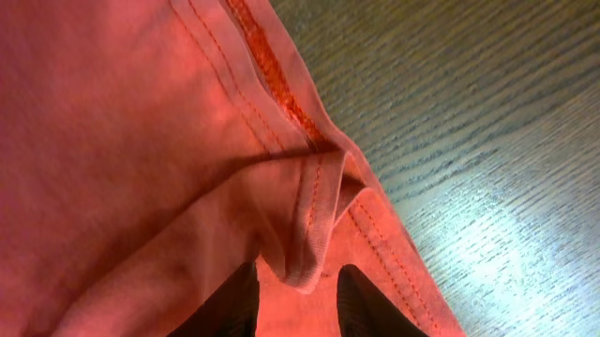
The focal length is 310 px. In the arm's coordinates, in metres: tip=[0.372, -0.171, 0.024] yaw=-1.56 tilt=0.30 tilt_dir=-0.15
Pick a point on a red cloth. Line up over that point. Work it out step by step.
Red cloth: pixel (184, 169)
Where the gripper would land: (295, 263)
Offset right in the picture ≈ -0.045 m
Offset up in the picture ≈ 0.029 m
Picture right, in the arm's axes = (cos(yaw), sin(yaw)) = (cos(-1.56), sin(-1.56)) = (0.011, -1.000)
Picture up, in the arm's axes = (-sin(yaw), cos(yaw)) = (1.000, 0.011)
Move = offset right · picture right + offset up · picture up = -0.045 · (0.011, -1.000) + 0.029 · (1.000, 0.011) = (0.029, 0.045) m
Target = tip + move = (0.372, -0.171) + (0.029, 0.045) = (0.401, -0.126) m
Length of the move = √(0.029² + 0.045²) = 0.054 m
Lined up before moving (within 0.02 m)? 0.054 ≥ 0.02, so no
